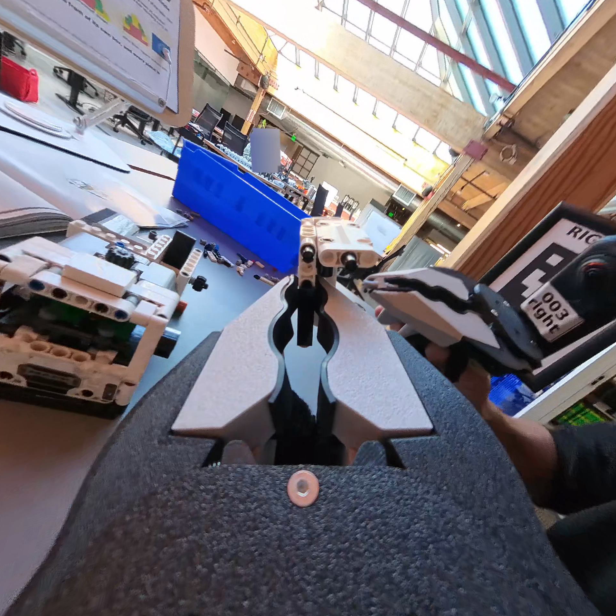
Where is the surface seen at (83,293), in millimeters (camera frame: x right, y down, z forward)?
(-101, -6, 116)

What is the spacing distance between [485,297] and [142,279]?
249mm

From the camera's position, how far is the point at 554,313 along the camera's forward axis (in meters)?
0.202

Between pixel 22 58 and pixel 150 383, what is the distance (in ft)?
20.944

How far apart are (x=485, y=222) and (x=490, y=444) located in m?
0.890

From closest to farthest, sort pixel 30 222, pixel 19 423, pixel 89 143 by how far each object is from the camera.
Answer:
pixel 19 423, pixel 30 222, pixel 89 143

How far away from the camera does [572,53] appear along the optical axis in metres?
2.441

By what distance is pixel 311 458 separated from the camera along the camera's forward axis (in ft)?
0.585

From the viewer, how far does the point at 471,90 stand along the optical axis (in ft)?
14.671

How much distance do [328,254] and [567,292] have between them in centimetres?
20.5

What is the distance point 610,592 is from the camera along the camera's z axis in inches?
8.08

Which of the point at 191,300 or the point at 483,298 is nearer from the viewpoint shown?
the point at 483,298

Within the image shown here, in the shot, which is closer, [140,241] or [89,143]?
[140,241]

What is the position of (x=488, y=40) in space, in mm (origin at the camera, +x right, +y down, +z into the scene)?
(2767, -4106, 3985)

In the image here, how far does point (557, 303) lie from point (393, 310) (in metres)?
0.142

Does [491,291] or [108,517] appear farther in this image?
[491,291]

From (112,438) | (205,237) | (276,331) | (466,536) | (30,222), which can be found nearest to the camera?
(466,536)

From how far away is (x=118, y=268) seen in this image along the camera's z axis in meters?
0.133

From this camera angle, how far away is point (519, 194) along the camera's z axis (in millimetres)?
673

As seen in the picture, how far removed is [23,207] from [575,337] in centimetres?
43.6

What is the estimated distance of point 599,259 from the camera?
0.174 meters

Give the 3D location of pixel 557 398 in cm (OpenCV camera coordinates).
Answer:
(171.3, 62.0, 178.4)

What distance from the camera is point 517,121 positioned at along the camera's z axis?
392.1cm
